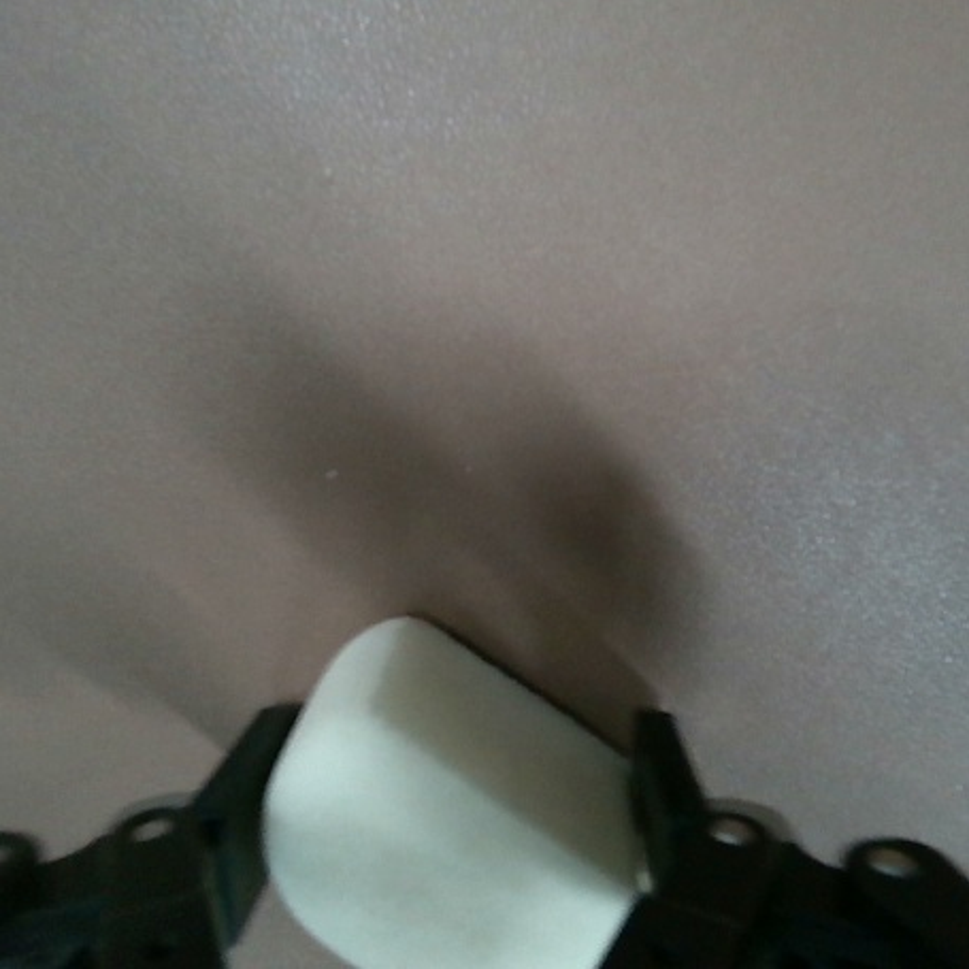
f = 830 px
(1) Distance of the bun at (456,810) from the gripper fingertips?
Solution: 5.5cm
